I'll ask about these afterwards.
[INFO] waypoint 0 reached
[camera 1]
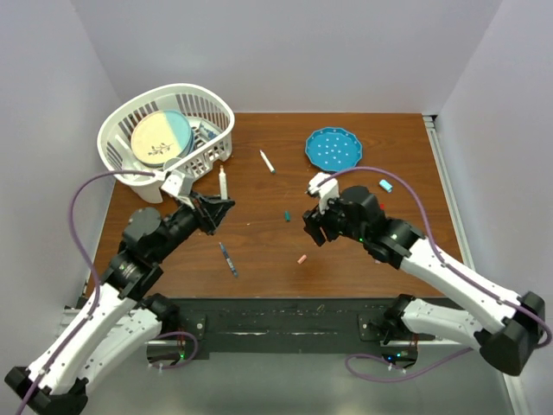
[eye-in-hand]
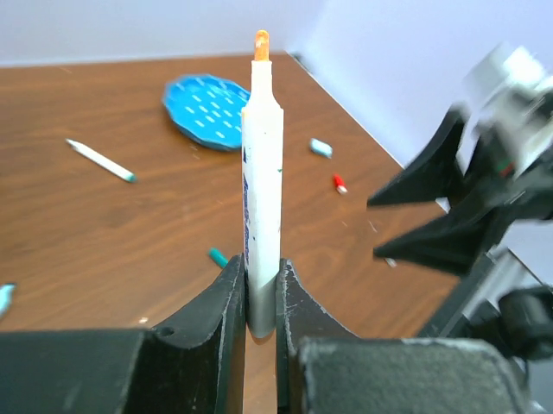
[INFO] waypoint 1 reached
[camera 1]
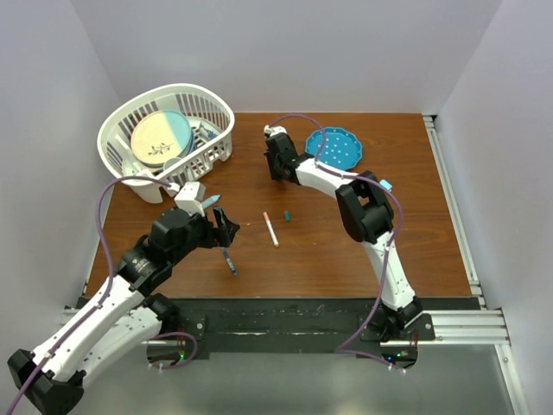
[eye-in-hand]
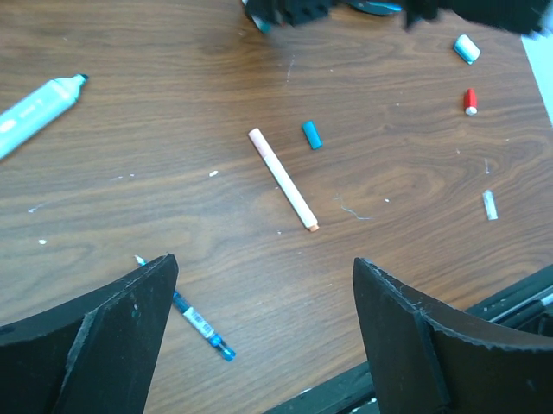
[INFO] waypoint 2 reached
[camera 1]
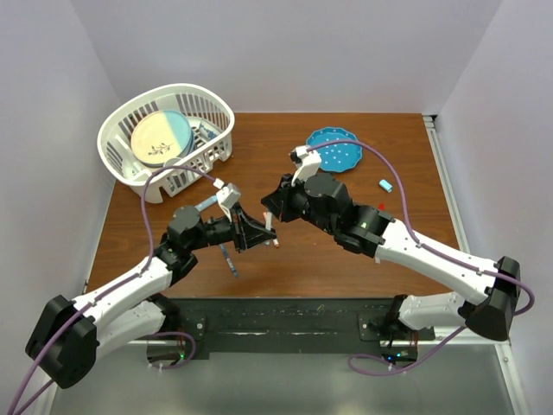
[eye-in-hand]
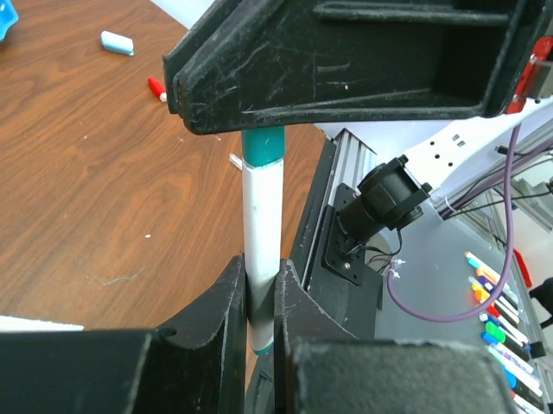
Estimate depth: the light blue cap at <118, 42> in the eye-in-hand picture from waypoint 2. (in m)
about 0.478 m
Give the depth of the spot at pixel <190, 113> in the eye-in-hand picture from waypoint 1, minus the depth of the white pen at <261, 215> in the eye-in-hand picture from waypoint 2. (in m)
0.225 m
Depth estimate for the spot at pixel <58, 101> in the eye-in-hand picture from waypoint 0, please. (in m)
about 0.521 m
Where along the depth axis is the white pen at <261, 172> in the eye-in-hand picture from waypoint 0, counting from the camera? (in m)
about 0.098 m
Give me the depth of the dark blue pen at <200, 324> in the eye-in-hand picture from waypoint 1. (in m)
about 0.288 m
